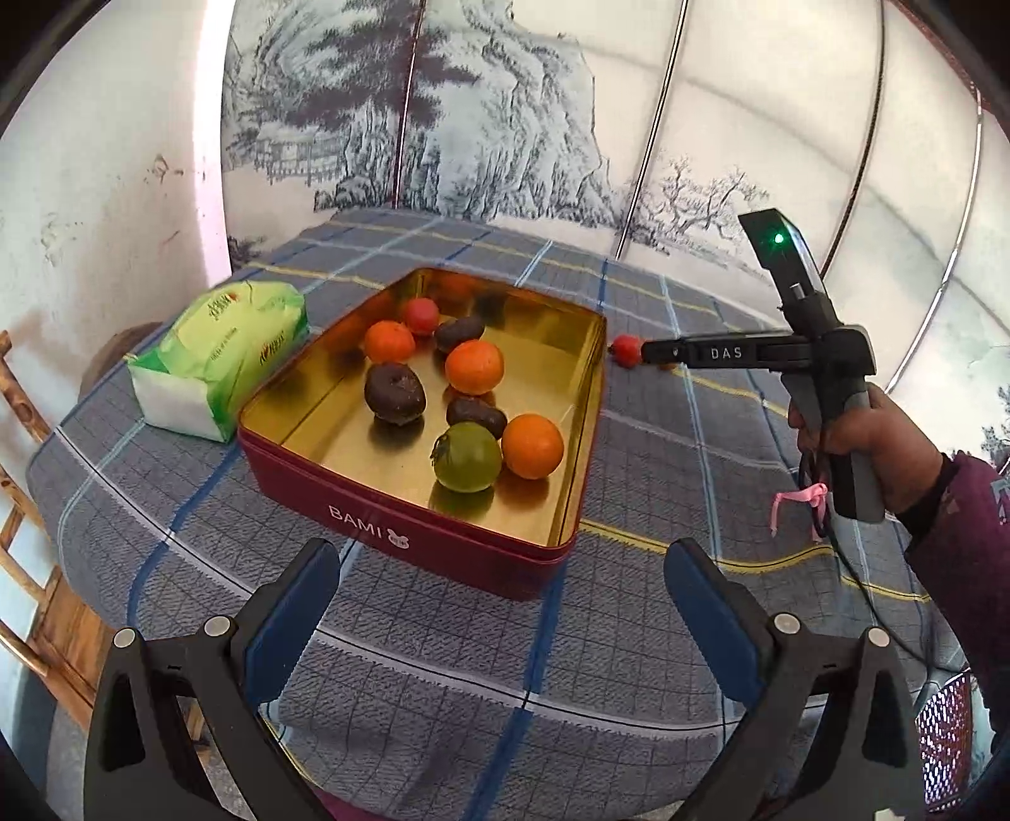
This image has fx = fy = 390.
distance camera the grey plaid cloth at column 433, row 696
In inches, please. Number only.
5.3
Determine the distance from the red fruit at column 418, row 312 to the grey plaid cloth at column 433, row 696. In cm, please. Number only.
27.9
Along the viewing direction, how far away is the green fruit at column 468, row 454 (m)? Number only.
0.202
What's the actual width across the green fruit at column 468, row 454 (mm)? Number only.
37
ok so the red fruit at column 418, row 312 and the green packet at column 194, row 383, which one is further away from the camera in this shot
red fruit
